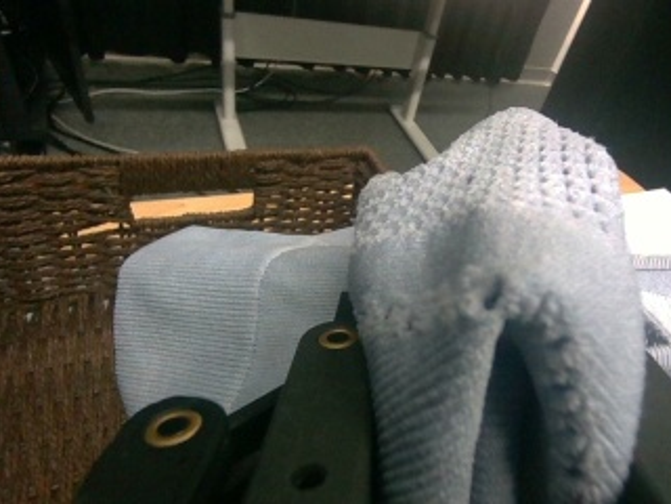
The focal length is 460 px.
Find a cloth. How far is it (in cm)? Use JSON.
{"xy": [498, 305], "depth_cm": 6.0}
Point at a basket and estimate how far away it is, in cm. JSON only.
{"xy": [49, 232], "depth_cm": 28.7}
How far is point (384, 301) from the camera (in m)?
0.074
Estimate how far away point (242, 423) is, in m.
0.073
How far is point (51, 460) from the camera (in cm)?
25.3
